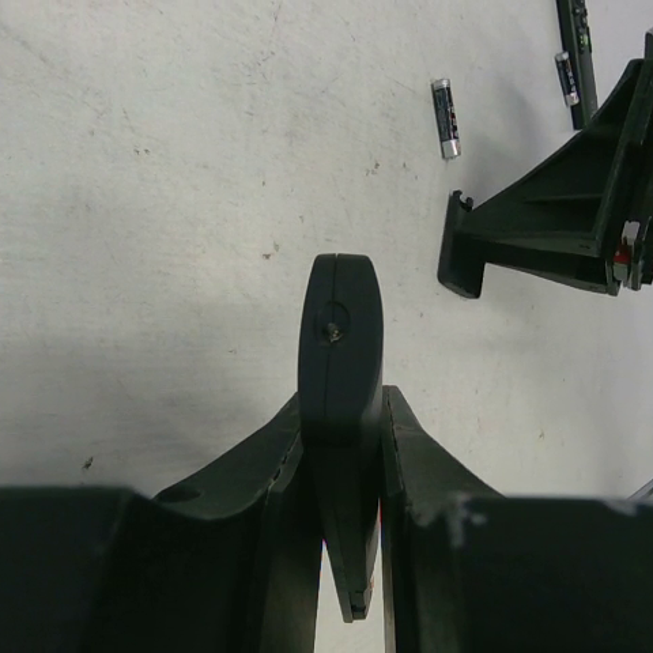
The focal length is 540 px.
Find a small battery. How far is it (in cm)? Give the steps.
Pixel: (445, 112)
Edges: (440, 79), (452, 158)
Span in the image = √((452 − 440)² + (158 − 79)²) = 80 px
Real span ≈ 4.3 cm
Distance from the camera = focal length × real span ÷ span in the image = 540 × 4.3 ÷ 80 = 29.0 cm
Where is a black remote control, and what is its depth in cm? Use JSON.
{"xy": [584, 75], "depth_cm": 45.5}
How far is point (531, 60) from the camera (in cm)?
40.3
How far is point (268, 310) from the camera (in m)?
0.213
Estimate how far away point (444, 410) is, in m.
0.312
